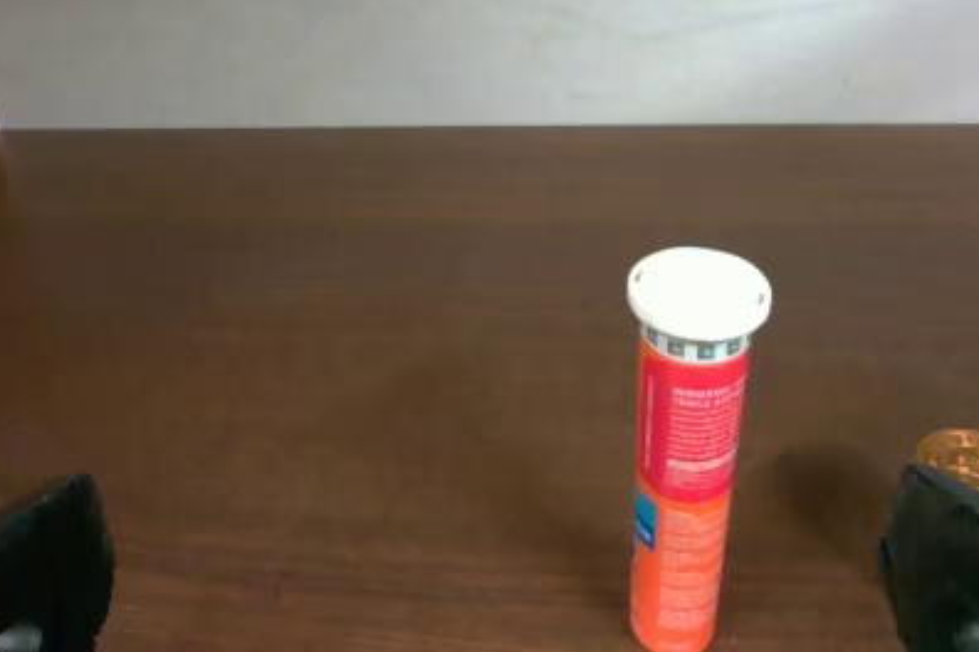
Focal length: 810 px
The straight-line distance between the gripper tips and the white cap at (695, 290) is 10.5cm.
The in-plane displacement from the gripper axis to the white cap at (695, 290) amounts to 4.5cm to the right and 2.3cm down.
